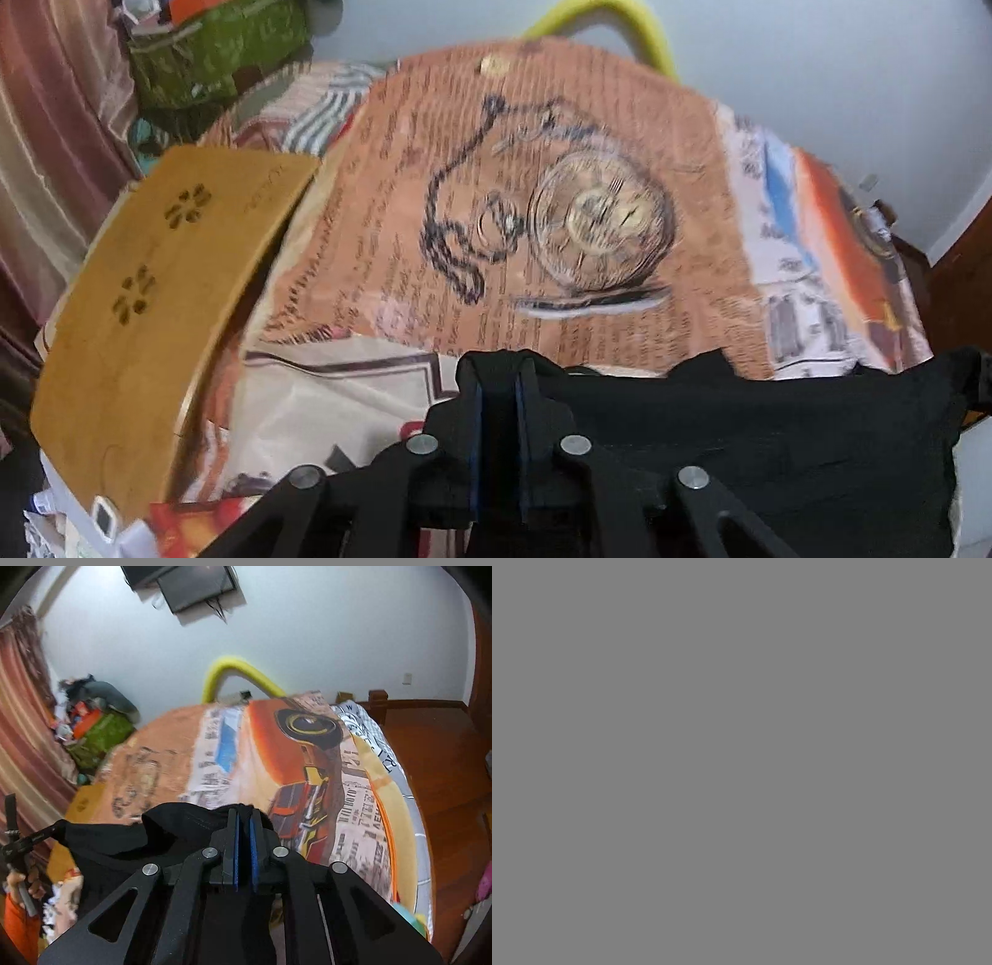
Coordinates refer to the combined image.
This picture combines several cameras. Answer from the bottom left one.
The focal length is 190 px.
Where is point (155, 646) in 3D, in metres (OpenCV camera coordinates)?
(-0.575, -0.827, 0.972)

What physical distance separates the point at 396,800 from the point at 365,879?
0.159 meters

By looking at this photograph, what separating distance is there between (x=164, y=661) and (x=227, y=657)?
43.3 centimetres

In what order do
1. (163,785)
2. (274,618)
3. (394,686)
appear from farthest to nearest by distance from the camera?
(394,686)
(274,618)
(163,785)

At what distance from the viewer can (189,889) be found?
5.5cm

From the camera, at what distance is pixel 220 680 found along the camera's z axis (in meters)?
1.156

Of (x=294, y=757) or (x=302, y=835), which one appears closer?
(x=302, y=835)

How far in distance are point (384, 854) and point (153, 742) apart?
605 millimetres

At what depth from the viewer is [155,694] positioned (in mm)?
1263

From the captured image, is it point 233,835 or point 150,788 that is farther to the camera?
point 150,788

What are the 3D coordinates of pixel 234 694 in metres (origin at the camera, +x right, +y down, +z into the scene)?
(-0.043, -0.521, 1.230)

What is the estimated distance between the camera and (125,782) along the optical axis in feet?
1.699

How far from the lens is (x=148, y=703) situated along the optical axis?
1326mm

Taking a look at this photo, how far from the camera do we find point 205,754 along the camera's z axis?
442 mm

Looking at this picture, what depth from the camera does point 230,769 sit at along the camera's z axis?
38.5 cm

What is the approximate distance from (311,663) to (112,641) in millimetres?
1408

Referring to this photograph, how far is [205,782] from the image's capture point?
1.204ft
